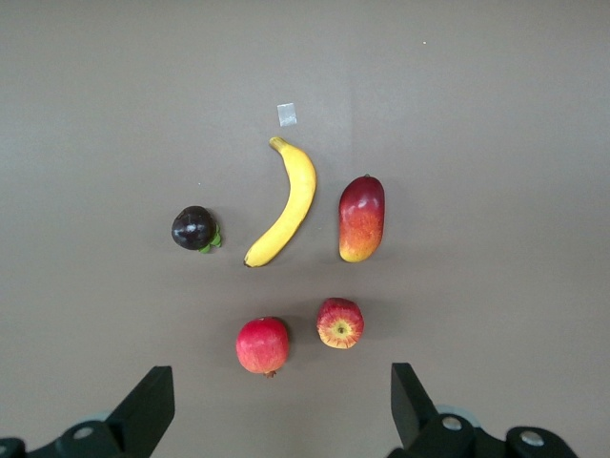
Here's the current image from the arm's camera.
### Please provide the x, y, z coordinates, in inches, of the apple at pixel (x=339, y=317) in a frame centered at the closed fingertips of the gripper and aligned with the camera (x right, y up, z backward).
(2.1, -2.1, -13.7)

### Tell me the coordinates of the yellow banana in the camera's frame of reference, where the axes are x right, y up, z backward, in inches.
(-2.4, -0.9, -20.6)

